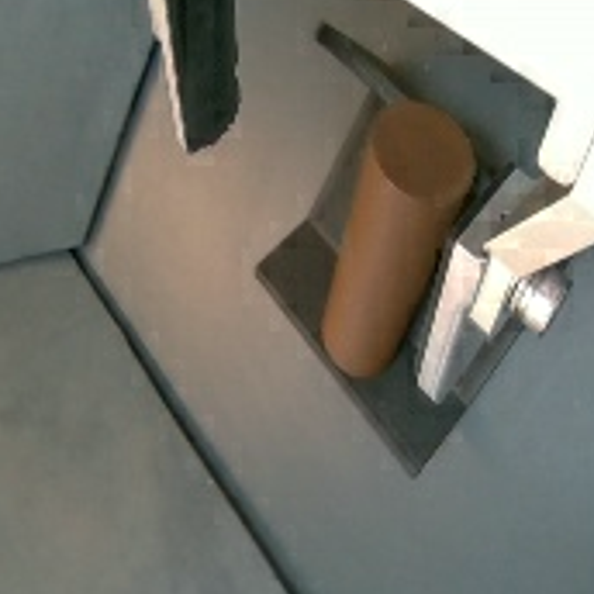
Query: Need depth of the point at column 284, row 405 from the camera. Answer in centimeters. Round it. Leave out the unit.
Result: 34
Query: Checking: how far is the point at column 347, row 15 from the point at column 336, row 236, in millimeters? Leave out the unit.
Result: 91
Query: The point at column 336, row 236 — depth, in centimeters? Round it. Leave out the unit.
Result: 31
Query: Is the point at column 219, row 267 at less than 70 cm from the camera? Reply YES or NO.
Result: YES
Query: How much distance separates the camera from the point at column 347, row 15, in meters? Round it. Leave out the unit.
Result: 0.30
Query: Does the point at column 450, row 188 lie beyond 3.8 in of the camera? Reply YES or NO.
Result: YES
